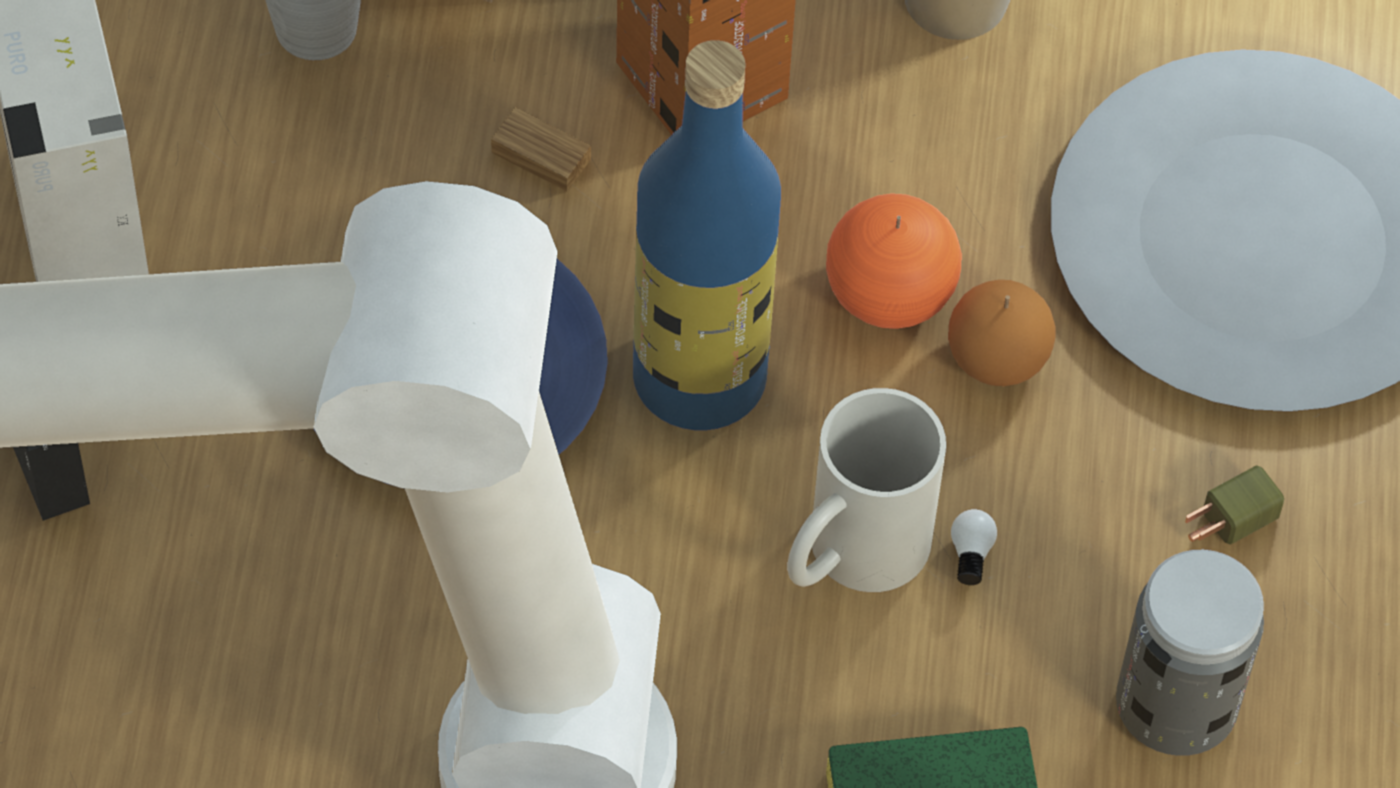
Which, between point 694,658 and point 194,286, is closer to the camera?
point 194,286

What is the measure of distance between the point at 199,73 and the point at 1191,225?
58.6 centimetres

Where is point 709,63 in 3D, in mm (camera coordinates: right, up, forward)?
(5, 167, 2156)

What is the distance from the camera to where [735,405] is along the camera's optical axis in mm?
2382

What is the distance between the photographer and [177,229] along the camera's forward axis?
8.051 feet

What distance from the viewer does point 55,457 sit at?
2.304 meters

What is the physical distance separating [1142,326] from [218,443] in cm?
52.5

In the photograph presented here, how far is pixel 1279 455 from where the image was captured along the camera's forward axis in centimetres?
239.7

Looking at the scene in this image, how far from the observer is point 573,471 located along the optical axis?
2379mm

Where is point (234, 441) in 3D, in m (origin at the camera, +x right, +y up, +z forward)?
(-0.259, -0.026, 2.383)

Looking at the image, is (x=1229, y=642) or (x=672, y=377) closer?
(x=1229, y=642)

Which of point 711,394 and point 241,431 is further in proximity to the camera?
point 711,394

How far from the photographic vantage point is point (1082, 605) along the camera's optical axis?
234.5 centimetres

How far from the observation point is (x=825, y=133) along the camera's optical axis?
2.500m

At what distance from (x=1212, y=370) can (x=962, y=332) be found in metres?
0.147

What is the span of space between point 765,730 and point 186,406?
0.509 m

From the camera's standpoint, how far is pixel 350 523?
2.359 metres
